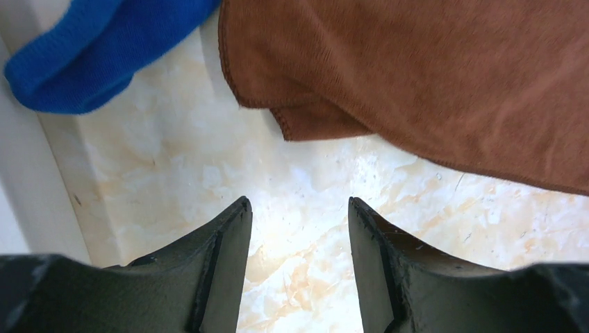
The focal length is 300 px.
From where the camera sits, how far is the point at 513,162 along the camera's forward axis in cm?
26.2

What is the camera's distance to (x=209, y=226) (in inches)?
4.13

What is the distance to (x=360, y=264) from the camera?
11.9 centimetres

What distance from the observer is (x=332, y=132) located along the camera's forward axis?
21.7 centimetres

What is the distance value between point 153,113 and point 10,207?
9.6 centimetres

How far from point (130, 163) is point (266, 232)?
108 millimetres

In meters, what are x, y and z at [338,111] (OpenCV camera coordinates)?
(0.028, -0.039, 0.211)

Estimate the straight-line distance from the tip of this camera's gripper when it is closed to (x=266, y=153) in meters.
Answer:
0.08

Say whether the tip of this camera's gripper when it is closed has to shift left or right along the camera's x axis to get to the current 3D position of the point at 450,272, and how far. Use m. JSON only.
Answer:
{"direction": "right", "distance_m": 0.031}

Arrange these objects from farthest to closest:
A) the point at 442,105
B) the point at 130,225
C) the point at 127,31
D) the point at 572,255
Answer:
the point at 572,255
the point at 442,105
the point at 130,225
the point at 127,31

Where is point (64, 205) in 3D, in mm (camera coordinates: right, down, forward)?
(-145, 24, 183)

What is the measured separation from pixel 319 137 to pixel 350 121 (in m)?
0.03

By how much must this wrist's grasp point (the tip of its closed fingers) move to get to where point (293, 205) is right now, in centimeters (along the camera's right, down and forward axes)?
(-0.5, 1.1, 8.3)

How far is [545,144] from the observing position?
0.27 m

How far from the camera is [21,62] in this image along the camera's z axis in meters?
0.14

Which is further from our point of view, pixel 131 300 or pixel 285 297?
pixel 285 297

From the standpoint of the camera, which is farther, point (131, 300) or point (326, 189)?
point (326, 189)

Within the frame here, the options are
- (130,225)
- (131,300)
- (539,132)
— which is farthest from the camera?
(539,132)

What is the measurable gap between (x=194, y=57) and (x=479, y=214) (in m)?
0.27

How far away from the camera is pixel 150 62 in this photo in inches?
7.05

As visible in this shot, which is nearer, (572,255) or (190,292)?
(190,292)

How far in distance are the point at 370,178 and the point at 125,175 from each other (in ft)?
0.59

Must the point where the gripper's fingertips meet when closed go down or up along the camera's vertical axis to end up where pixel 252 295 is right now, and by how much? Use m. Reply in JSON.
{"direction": "down", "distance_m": 0.084}

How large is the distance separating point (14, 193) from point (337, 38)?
0.19 metres

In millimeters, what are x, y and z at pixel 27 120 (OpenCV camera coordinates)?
(-150, -26, 164)

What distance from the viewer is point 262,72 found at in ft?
0.63

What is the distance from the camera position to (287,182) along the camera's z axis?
228mm
